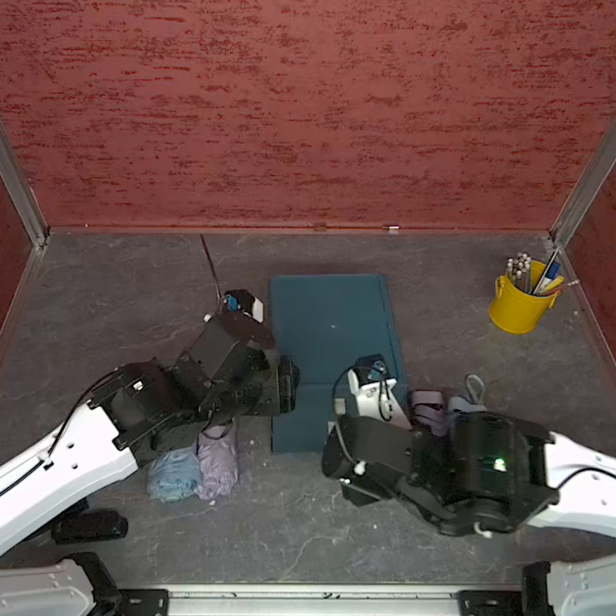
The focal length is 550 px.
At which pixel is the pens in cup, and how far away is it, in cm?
(539, 278), 102.8 cm
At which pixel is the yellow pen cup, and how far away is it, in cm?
(515, 311), 103.2 cm
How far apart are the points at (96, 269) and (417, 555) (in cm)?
81.8
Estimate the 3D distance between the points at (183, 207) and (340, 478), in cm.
87.5
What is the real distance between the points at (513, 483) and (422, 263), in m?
0.814
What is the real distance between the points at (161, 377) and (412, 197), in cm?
84.9
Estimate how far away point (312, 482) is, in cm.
87.6
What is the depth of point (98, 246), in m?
1.205
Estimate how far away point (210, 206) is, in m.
1.220
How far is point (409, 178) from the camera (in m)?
1.159
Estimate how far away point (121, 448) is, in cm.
45.7
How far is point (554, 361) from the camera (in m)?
1.031
